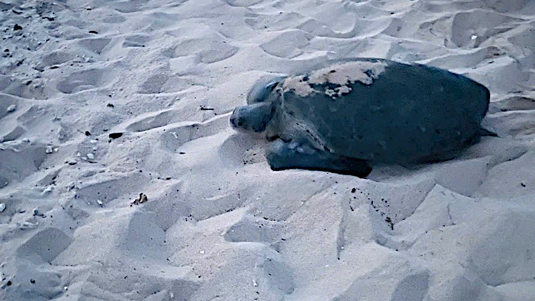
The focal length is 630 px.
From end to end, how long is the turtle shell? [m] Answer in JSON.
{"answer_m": 0.98}
